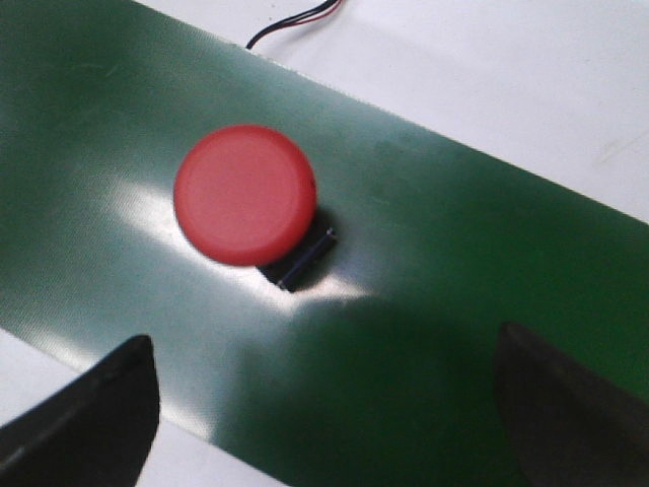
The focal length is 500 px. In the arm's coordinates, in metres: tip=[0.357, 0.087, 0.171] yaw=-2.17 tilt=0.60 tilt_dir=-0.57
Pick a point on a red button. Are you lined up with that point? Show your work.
Red button: at (244, 190)
Spot straight below the gripper: (337, 363)
Offset right in the picture ≈ -0.021 m
Offset up in the picture ≈ 0.043 m
Picture right, in the arm's axes = (cos(yaw), sin(yaw)) = (cos(-2.17), sin(-2.17)) = (-0.564, -0.826)
Picture up, in the arm's axes = (-sin(yaw), cos(yaw)) = (0.826, -0.564)
Move = offset right × picture right + offset up × picture up = -0.021 × (-0.564, -0.826) + 0.043 × (0.826, -0.564) = (0.047, -0.007) m
Goal = tip + move = (0.357, 0.087) + (0.047, -0.007) = (0.404, 0.080) m
Distance to move = √(0.047² + (-0.007)²) = 0.048 m
Lined up (within 0.02 m)? 0.048 ≥ 0.02, so no
